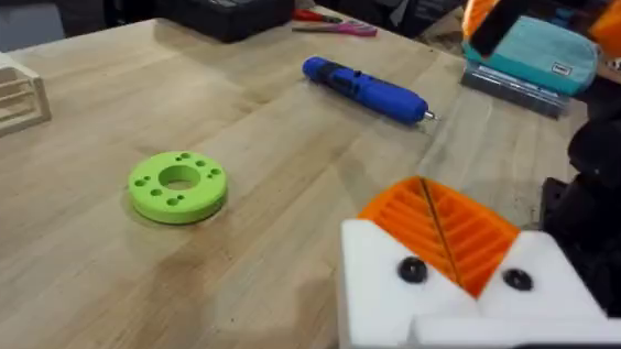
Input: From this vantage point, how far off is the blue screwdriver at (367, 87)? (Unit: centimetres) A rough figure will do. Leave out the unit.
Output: 59
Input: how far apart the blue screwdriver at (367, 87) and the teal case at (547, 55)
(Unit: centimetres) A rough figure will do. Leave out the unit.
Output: 39
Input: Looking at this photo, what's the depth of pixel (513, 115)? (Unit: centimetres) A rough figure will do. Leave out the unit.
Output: 70
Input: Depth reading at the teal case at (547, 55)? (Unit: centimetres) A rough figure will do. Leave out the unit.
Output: 73
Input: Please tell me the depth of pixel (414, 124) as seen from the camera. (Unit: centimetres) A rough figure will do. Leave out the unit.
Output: 60
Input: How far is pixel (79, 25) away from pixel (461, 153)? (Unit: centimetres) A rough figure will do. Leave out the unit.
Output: 287
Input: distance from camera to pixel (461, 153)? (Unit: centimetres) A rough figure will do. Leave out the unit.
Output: 56
